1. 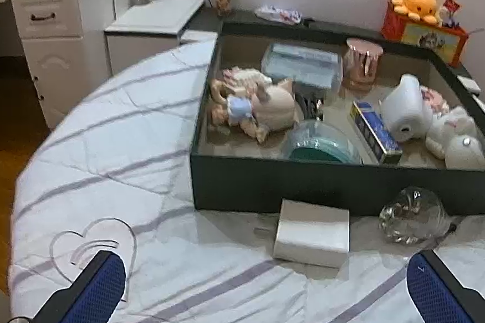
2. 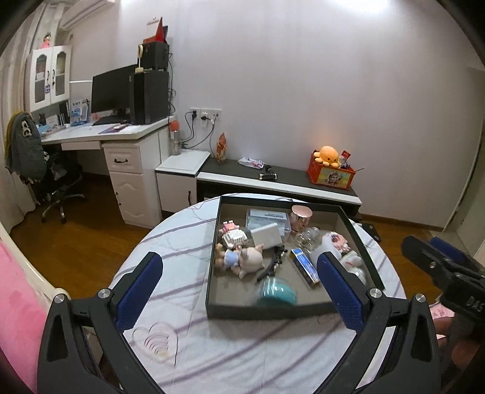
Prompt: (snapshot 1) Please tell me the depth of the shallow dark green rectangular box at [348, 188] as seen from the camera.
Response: Around 23.5 cm

